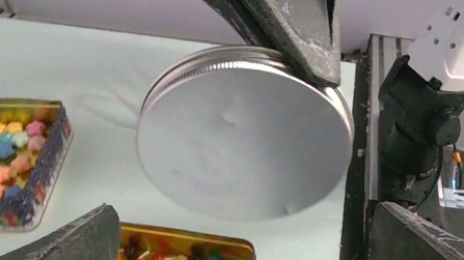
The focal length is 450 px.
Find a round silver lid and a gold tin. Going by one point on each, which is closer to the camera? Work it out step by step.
Round silver lid: pixel (244, 134), depth ~ 15.9 cm
Gold tin: pixel (11, 213), depth ~ 47.9 cm
Depths: 15.9 < 47.9
Closer to the camera: round silver lid
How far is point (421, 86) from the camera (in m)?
0.46
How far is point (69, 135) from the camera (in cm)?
59.2
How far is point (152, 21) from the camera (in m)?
0.86
